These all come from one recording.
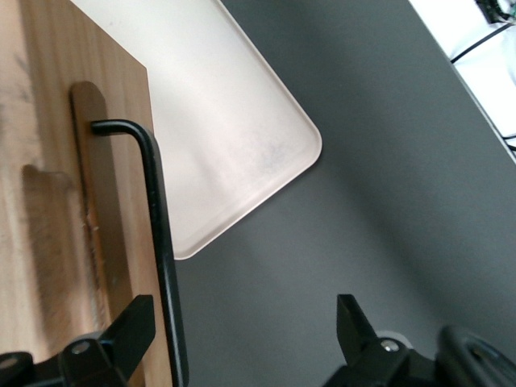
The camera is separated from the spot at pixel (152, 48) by 41 centimeters.
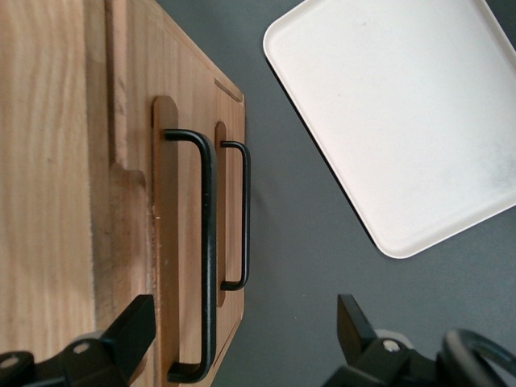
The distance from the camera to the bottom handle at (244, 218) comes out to 35 centimeters.
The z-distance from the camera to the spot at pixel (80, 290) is 15 centimeters.
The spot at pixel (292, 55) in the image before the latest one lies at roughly 40 centimeters from the camera.
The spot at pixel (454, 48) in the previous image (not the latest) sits 40 centimeters from the camera.
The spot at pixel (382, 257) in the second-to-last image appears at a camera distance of 43 centimeters.
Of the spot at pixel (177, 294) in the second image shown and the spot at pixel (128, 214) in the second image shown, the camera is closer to the spot at pixel (128, 214) in the second image shown.
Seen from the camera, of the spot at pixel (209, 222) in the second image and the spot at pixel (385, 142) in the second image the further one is the spot at pixel (385, 142) in the second image.
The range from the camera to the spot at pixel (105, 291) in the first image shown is 15 centimeters.
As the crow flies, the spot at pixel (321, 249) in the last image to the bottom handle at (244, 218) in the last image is 17 centimeters.
